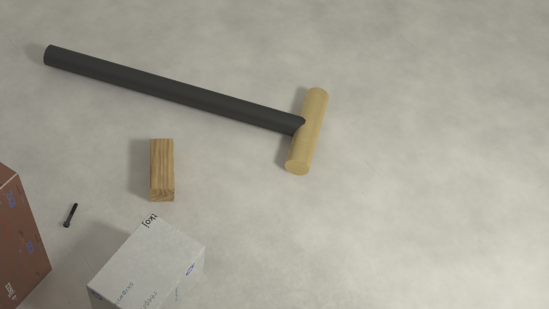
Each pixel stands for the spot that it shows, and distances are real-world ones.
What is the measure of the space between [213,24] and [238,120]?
167 millimetres

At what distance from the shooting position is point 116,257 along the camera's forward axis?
0.511m

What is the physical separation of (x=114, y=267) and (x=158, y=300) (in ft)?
0.159

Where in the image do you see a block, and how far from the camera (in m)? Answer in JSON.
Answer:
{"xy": [161, 170], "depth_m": 0.606}

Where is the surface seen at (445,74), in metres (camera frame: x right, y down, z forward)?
(0.220, -0.103, 0.783)

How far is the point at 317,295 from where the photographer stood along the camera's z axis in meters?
0.579

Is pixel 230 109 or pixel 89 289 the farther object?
pixel 230 109

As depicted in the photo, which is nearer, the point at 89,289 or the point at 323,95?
the point at 89,289

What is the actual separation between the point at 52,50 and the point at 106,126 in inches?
4.40

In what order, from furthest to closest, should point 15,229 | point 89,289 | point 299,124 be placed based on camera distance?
point 299,124 → point 89,289 → point 15,229

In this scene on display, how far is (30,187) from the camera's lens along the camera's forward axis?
0.603 meters

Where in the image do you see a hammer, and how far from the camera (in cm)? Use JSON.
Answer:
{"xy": [208, 101], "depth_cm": 67.2}

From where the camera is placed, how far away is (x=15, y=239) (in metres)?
0.471

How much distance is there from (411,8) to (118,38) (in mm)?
405

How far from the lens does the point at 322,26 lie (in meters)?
0.806

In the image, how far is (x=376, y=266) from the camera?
0.606m

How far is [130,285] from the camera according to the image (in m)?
0.498

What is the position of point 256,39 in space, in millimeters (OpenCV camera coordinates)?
(-24, -148, 774)

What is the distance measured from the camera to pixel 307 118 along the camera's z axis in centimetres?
67.3
